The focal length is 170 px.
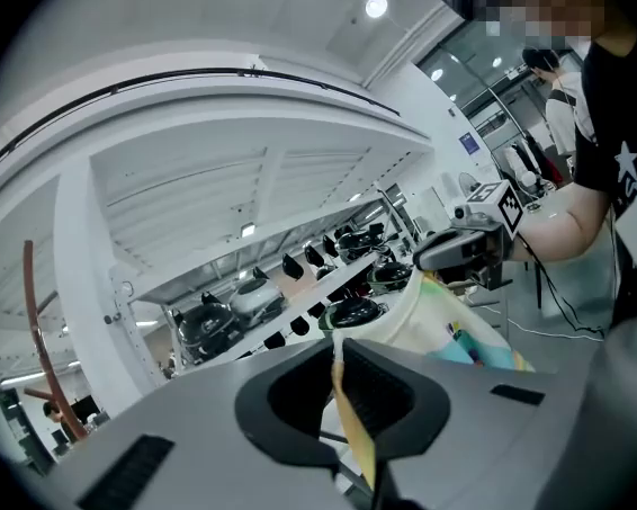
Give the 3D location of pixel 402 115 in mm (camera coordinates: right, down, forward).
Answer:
(2116, -3668, 3357)

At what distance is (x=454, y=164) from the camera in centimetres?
295.5

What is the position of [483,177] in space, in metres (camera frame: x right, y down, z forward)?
(3.575, -1.718, 2.550)

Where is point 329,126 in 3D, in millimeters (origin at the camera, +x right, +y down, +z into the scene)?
(87, -1297, 1471)

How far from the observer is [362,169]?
11.116 feet

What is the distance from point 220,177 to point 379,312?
83.10 inches

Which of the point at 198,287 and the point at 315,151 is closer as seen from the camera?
the point at 198,287

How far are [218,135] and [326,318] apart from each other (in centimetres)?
154.3

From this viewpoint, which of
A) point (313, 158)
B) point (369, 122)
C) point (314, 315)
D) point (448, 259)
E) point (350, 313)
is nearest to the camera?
point (448, 259)

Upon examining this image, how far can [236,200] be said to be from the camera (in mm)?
2320

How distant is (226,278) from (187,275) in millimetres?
488

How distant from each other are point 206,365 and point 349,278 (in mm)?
863

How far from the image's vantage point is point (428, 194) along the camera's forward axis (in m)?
3.48

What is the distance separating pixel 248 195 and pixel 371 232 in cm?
194.0

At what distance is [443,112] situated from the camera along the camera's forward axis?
8.588 ft

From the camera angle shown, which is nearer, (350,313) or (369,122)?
(350,313)

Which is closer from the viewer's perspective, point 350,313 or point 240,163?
point 350,313

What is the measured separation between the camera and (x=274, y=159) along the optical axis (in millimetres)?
1742

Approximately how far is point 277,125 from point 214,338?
155.5 cm

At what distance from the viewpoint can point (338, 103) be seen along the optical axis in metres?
1.52

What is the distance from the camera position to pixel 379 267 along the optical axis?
153.5 cm

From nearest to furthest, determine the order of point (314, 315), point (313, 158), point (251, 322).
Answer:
point (251, 322), point (314, 315), point (313, 158)

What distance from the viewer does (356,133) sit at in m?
1.75
